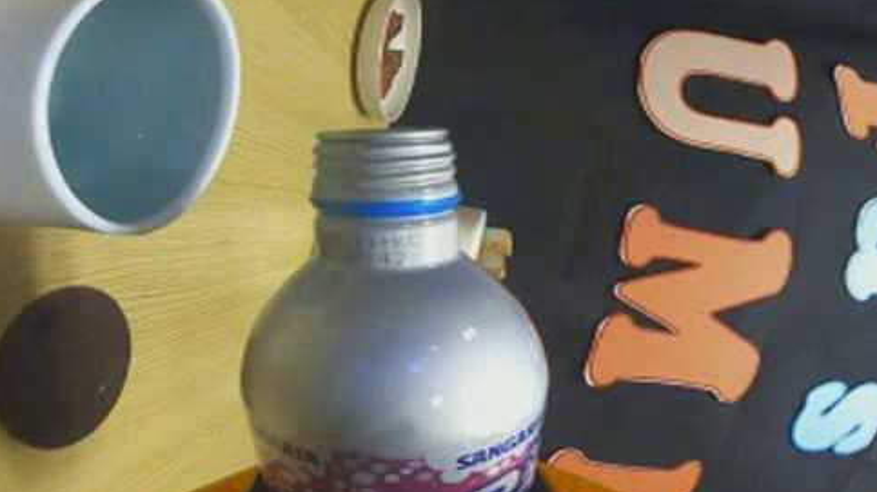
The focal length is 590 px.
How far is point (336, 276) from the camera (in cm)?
11.1
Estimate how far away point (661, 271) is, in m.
0.908
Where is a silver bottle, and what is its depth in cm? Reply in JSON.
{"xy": [391, 362], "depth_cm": 10.2}
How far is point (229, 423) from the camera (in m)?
0.466
